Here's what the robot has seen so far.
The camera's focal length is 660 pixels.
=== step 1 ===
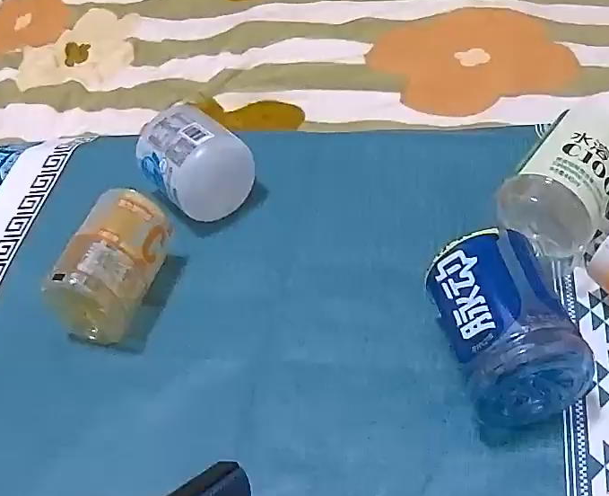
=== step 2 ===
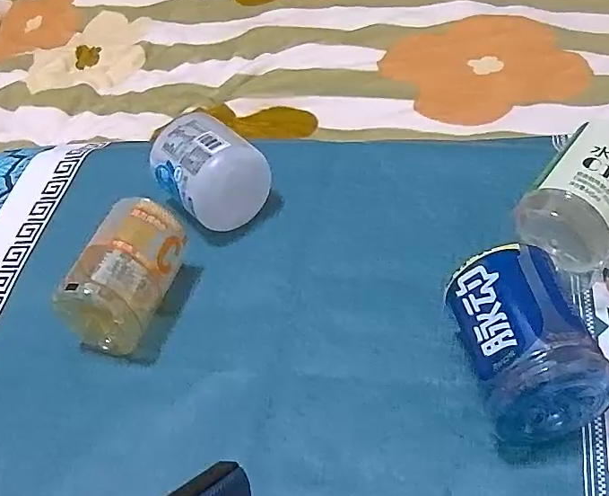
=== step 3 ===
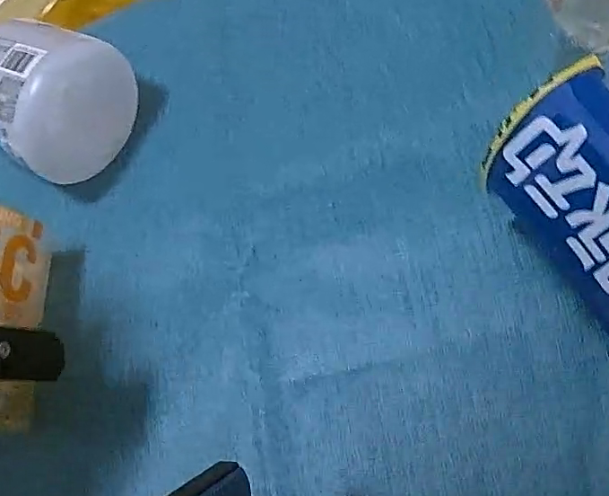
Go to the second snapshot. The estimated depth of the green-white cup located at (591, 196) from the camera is 13.6 in.
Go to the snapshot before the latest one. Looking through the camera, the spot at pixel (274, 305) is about 16.0 in away.
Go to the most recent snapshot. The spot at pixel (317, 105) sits 10.2 in from the camera.
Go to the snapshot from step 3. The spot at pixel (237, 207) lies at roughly 9.9 in from the camera.
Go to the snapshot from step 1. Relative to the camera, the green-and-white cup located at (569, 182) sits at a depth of 13.8 in.
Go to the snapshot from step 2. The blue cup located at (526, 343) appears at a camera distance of 11.2 in.
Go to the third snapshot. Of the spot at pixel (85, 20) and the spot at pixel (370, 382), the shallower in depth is the spot at pixel (370, 382).
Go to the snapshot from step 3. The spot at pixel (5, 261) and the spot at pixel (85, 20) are 19.8 in apart.
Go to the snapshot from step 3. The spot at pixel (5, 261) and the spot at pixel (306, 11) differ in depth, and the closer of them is the spot at pixel (5, 261).
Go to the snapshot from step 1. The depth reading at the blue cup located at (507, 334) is 11.3 in.
